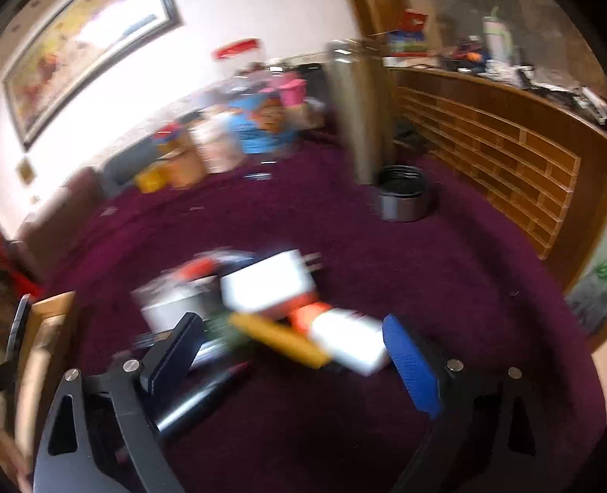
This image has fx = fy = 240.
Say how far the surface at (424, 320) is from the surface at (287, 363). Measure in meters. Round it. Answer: around 0.10 m
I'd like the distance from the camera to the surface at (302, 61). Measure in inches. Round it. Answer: around 50 in
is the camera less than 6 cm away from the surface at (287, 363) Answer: no
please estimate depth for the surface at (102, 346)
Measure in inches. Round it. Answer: around 7 in
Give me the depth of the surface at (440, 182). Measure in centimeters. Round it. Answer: around 22 cm
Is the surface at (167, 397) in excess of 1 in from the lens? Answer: yes
